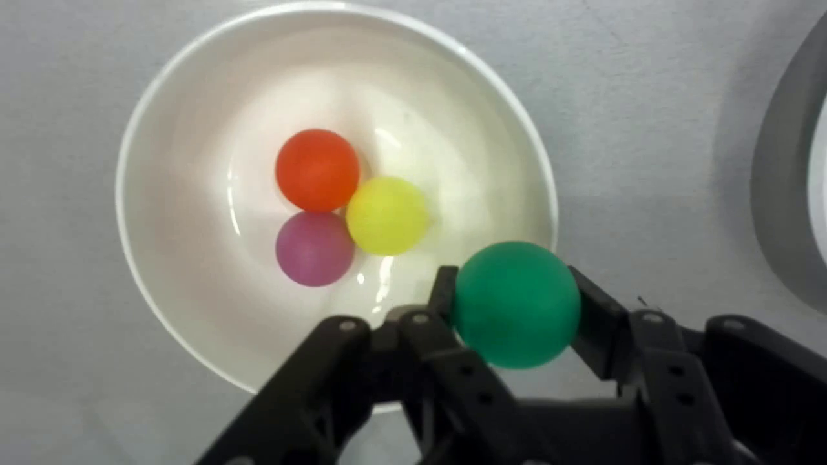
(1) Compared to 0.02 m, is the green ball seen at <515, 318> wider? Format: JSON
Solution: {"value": true}
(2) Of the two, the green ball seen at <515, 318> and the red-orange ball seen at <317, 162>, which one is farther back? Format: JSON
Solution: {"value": "red-orange ball"}
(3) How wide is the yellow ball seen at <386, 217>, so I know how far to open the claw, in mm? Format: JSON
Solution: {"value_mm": 38}
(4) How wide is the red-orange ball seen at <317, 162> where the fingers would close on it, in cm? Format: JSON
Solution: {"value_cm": 3.6}
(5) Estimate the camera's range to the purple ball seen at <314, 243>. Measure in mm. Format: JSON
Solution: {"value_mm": 228}
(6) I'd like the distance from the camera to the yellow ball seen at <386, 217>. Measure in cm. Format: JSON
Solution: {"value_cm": 21.4}
